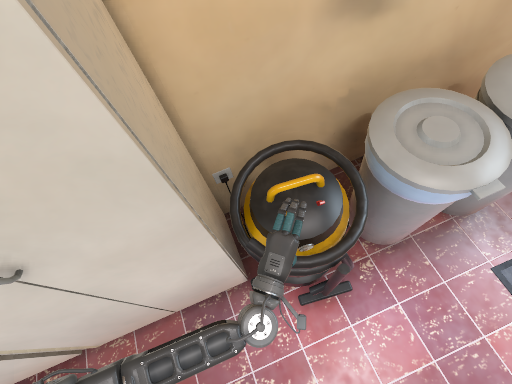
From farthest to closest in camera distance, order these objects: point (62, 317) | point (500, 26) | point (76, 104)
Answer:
1. point (500, 26)
2. point (62, 317)
3. point (76, 104)

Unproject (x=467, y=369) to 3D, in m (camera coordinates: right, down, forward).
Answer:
(0.825, 0.693, 1.058)

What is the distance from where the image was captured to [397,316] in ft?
3.837

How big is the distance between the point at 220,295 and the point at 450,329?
0.995 m

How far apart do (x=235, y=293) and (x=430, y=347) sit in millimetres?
844

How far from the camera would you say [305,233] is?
76.4 centimetres

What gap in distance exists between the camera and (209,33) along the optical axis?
2.209ft

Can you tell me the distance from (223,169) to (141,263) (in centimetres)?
57.0

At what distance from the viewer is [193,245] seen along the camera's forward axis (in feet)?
2.342

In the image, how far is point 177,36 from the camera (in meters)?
0.651

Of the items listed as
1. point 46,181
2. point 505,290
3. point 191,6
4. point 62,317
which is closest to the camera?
point 46,181

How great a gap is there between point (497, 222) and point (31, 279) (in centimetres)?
177.9

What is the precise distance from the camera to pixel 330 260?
0.739 m

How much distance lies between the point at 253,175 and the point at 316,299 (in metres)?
0.619

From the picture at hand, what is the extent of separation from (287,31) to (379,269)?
107.5 centimetres

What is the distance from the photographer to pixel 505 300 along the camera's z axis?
1149 mm

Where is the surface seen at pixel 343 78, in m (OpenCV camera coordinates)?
(0.317, -0.412, 0.983)

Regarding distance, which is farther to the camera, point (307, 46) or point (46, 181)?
point (307, 46)

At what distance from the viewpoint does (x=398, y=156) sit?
0.779m

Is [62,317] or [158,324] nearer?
[62,317]

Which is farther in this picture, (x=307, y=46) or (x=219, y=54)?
(x=307, y=46)

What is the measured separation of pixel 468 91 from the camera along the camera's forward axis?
1.414 meters

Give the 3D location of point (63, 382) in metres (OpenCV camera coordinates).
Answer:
(-0.291, 0.288, 0.409)
